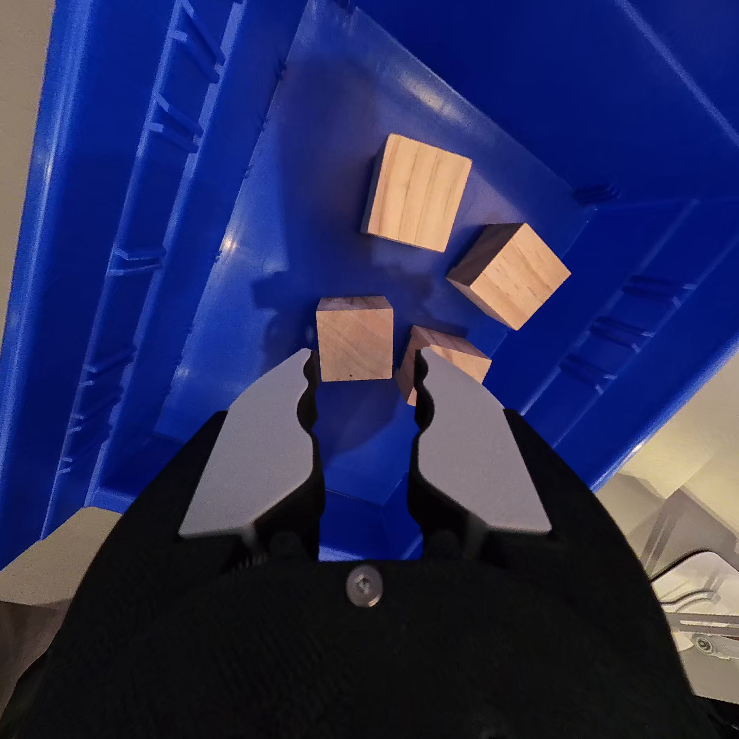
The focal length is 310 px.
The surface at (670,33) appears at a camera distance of 9.2 cm.
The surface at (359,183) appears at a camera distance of 16.6 cm.
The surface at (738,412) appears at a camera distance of 27.0 cm.
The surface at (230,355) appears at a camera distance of 19.6 cm.
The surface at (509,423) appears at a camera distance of 8.9 cm.
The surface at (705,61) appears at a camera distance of 9.3 cm.
